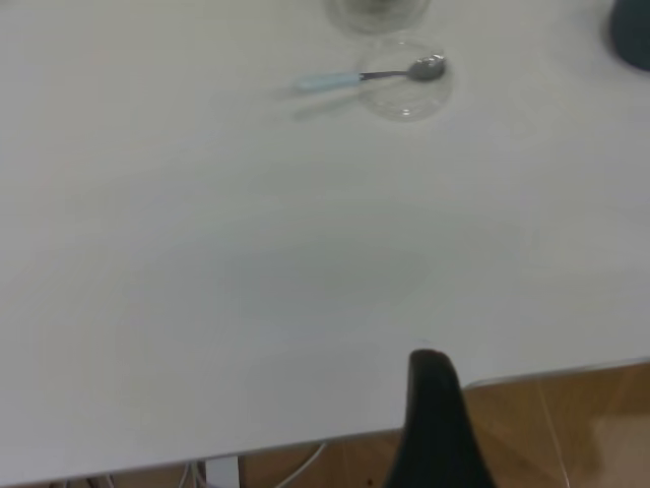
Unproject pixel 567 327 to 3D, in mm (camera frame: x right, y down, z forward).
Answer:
(178, 58, 474)

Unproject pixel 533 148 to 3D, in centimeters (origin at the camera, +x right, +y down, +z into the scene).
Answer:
(17.2, -8.7, 53.4)

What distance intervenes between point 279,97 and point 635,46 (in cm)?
31.5

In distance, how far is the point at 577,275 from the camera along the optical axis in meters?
0.49

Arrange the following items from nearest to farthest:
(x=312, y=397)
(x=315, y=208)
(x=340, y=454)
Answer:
(x=312, y=397), (x=315, y=208), (x=340, y=454)

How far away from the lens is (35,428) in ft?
1.49

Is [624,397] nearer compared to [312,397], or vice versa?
[312,397]

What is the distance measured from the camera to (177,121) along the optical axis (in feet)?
1.82

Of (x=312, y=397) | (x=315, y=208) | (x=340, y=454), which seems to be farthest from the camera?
(x=340, y=454)

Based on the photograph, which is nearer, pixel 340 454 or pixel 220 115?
pixel 220 115

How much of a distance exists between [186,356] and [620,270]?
0.34 m

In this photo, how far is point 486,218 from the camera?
1.676 ft

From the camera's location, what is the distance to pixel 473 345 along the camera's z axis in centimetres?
47.1

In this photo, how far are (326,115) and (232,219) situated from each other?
128 mm

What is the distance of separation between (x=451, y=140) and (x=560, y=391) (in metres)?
0.76

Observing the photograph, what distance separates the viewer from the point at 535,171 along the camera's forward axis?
52.5cm

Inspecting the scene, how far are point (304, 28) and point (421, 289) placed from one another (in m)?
0.28

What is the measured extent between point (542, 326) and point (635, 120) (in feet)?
0.68

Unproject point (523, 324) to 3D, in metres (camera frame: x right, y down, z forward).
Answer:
(0.146, 0.056, 0.476)

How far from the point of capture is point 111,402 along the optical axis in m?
0.46

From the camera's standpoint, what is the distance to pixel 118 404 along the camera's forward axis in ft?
1.51

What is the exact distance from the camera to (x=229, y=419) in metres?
0.45
